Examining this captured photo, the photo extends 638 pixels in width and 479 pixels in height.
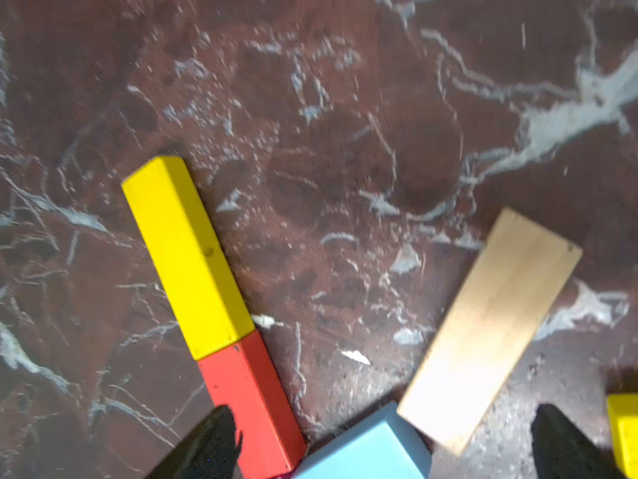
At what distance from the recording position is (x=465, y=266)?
145 mm

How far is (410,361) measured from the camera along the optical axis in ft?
0.532

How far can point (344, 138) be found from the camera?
161mm

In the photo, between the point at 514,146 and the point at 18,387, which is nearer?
the point at 514,146

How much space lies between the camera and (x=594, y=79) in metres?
0.114

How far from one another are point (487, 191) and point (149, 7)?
191mm

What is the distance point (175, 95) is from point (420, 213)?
139mm

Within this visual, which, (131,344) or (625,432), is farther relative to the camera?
(131,344)

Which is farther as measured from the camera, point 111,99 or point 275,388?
point 111,99

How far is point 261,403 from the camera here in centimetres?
18.3

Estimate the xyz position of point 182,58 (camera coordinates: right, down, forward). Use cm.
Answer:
(-6.7, -8.6, 19.5)

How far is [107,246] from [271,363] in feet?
0.392

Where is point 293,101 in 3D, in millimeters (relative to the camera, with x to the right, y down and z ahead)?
(-10, -60, 170)

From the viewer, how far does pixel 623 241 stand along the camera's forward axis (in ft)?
0.386

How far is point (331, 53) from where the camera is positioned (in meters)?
0.159

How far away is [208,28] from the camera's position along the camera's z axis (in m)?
0.186

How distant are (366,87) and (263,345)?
0.413ft
